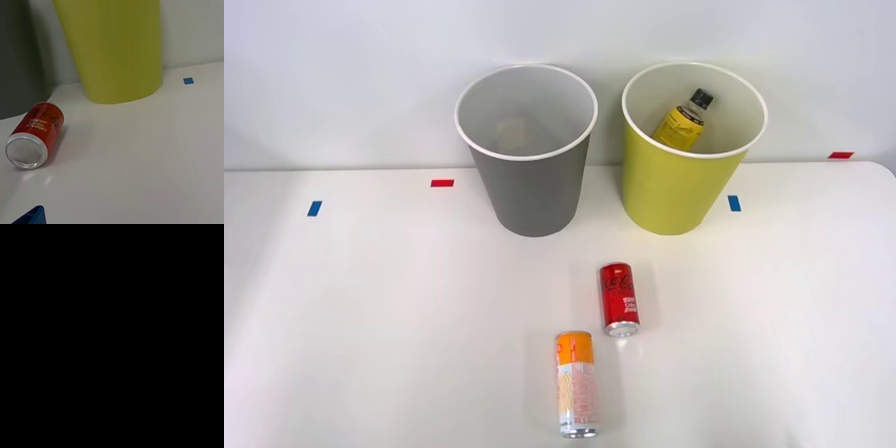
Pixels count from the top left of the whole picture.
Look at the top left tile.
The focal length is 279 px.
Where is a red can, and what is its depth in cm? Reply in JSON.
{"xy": [35, 135], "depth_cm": 33.8}
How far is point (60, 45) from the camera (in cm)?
62.0
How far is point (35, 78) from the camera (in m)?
0.547
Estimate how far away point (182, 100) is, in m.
0.487
